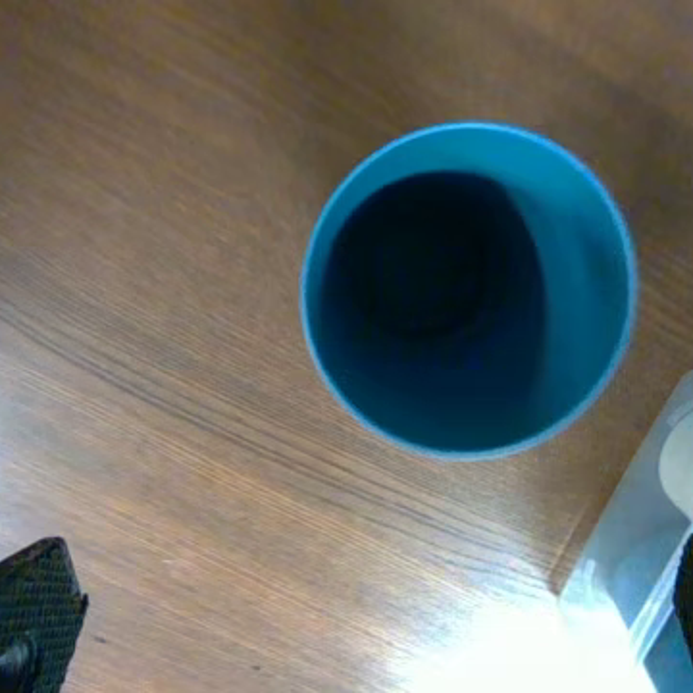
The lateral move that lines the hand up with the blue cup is 4.6 cm right.
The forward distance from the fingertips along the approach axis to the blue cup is 24.3 cm.
